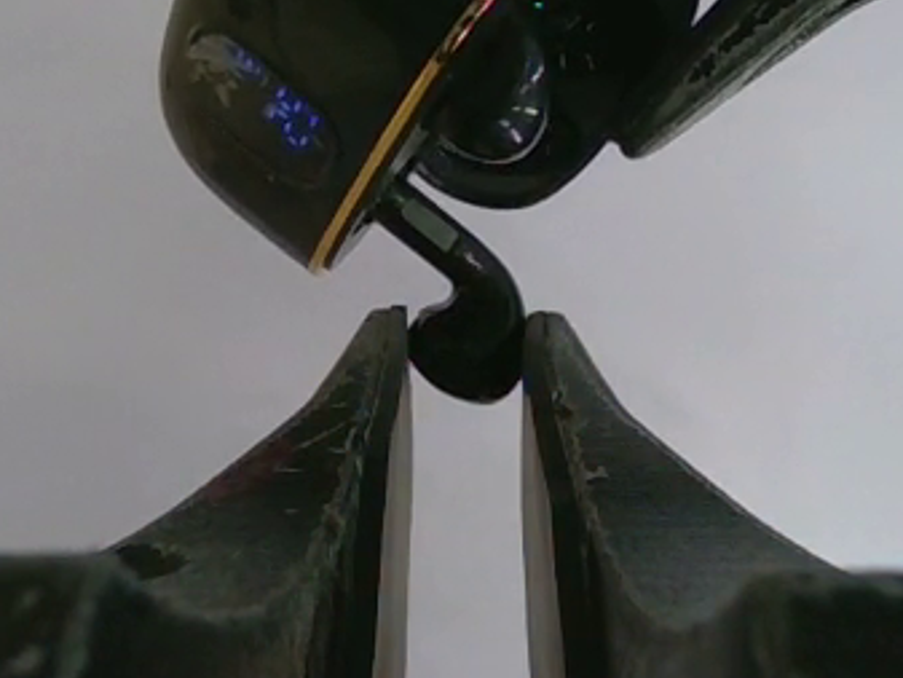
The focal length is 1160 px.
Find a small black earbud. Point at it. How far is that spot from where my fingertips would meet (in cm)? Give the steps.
Where the fingertips would meet: at (471, 334), depth ≈ 14.9 cm
Small black earbud: at (464, 339), depth ≈ 13.9 cm
Forward = object depth − fingertip depth = 13.9 − 14.9 = -1.0 cm
Right of the fingertips ≈ -0.1 cm
Down from the fingertips ≈ -0.1 cm
Total distance = √(forward² + right² + down²) = √((-1.0)² + (-0.1)² + (-0.1)²) = 1.0 cm
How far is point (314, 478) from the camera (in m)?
0.089
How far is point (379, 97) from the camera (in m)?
0.114
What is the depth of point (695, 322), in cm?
65.4
